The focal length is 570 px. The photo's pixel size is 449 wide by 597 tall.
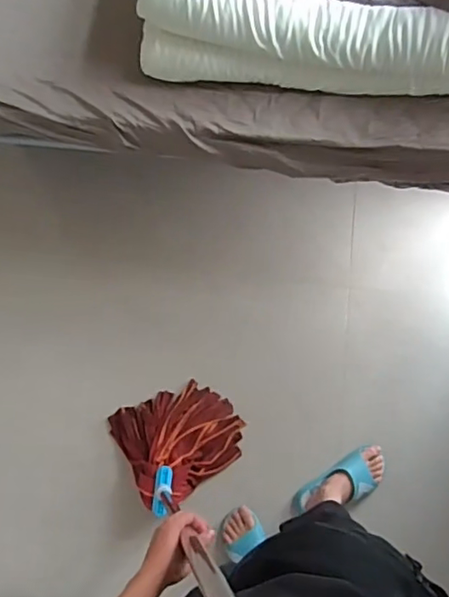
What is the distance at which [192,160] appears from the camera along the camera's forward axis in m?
1.793

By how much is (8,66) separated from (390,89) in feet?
2.694

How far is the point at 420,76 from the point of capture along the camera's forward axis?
1142 millimetres

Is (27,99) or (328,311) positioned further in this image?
(328,311)

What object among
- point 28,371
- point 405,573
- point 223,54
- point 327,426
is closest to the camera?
point 405,573

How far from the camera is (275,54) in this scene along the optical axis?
1.153m

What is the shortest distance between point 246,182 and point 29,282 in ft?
2.378

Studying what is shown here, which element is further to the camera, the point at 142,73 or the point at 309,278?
the point at 309,278

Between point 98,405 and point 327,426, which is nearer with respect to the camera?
point 327,426

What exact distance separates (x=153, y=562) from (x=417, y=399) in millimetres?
1096

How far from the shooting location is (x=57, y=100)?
1.242 metres

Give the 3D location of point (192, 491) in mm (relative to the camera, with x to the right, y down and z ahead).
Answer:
(-81, 497, 1446)

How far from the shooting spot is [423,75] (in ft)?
3.730

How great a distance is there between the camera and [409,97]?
121.0 cm

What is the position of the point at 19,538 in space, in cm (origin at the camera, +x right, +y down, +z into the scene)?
(-54.1, 63.6, 149.0)

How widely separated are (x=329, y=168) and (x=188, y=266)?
683mm

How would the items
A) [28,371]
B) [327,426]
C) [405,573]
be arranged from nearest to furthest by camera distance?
[405,573], [327,426], [28,371]

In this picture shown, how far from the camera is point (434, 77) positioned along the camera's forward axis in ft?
3.728

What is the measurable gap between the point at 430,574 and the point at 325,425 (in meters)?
0.468

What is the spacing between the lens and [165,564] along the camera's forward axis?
0.694 m

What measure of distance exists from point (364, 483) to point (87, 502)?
0.742 metres

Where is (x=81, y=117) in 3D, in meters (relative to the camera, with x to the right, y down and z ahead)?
(-0.306, -0.386, 1.242)

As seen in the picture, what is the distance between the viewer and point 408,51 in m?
1.111
